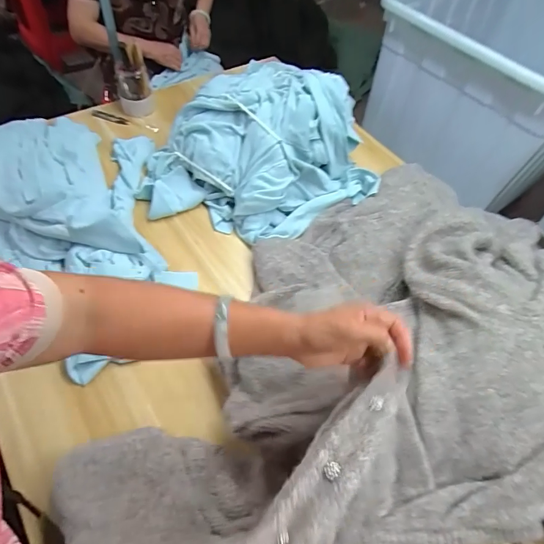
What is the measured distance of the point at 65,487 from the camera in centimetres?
47.4

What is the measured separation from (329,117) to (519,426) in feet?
2.098

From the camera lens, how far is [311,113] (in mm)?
772

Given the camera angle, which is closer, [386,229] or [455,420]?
[455,420]

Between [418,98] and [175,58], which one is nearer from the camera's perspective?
[175,58]

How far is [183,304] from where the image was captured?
363 millimetres

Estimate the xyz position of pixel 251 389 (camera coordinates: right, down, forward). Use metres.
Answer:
(-0.029, 0.164, 0.527)

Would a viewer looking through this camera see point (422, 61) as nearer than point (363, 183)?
No

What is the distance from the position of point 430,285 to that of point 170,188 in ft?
1.851

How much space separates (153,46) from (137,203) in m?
0.687

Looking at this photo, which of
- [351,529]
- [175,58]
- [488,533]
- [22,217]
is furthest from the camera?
[175,58]

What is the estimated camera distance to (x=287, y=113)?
2.498 feet

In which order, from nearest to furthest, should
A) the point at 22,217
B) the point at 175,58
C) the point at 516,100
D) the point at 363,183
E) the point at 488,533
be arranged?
the point at 488,533 → the point at 22,217 → the point at 363,183 → the point at 516,100 → the point at 175,58

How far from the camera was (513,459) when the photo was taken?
0.509 m

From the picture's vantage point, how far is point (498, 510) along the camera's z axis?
1.625 feet

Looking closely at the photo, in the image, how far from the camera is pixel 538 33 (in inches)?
59.78

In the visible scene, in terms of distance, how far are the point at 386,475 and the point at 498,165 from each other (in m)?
1.130

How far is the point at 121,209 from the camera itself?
77.0cm

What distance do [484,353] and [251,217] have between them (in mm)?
476

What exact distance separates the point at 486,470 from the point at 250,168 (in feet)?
2.092

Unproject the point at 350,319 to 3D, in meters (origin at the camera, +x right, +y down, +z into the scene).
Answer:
(0.076, 0.047, 0.366)

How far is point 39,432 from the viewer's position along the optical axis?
1.961 feet

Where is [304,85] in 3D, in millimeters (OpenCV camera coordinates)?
(69, -390, 788)
